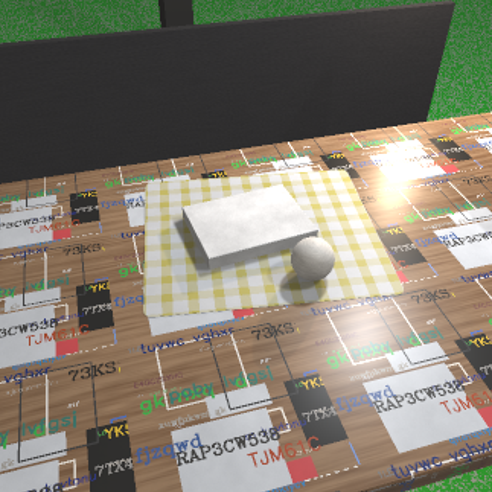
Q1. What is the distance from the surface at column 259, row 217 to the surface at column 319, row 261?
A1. approx. 14.0 cm

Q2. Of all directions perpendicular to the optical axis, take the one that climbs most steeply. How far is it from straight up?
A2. approx. 41 deg

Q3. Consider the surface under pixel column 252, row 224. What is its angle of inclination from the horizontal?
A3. approx. 0 deg

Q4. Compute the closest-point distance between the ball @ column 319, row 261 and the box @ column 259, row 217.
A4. approx. 2.9 cm

